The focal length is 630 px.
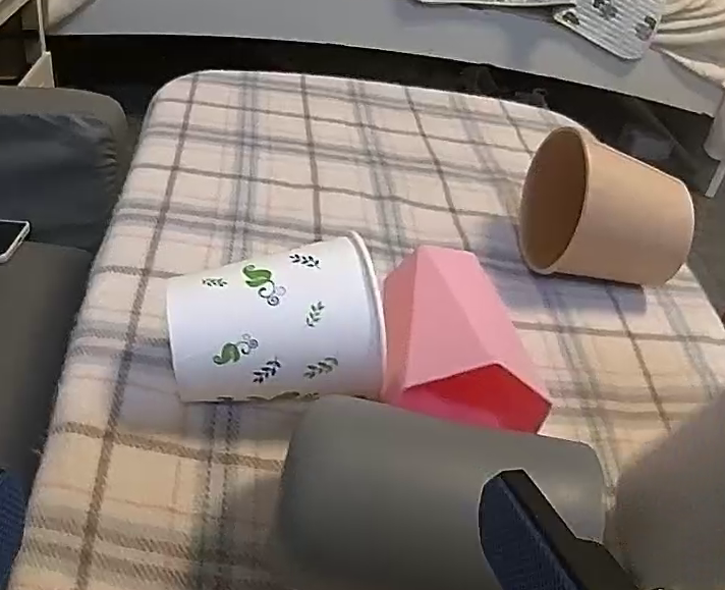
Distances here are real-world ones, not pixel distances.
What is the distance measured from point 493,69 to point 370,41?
0.44m

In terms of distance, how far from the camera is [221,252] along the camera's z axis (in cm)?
33.9

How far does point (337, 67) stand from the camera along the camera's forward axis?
1432mm

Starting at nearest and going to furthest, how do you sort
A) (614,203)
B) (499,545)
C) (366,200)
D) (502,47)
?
(499,545) → (614,203) → (366,200) → (502,47)

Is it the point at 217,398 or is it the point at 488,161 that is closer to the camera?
the point at 217,398

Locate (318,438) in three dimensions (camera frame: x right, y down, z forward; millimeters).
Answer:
(-13, 43, 186)

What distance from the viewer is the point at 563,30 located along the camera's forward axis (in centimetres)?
129.6

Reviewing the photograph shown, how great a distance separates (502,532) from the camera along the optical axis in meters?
0.11

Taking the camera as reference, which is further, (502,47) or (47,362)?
(502,47)

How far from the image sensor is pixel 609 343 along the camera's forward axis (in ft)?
1.13

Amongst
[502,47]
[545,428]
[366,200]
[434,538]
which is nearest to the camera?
[434,538]

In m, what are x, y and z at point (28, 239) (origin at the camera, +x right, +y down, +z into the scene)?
(-0.361, -0.062, 0.611)

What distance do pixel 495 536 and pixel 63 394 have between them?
8.22 inches

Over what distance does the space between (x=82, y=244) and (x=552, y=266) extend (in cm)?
49.8

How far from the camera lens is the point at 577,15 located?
1.26 m

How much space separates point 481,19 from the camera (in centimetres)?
126.5

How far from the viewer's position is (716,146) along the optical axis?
1.51 m

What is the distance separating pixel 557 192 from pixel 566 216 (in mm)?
20

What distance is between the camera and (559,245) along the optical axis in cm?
35.6

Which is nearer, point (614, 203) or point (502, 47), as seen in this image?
point (614, 203)

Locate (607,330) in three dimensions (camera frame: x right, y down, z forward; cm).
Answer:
(14.6, 2.0, 35.0)

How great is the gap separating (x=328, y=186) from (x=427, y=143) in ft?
0.37

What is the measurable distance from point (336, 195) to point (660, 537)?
282mm
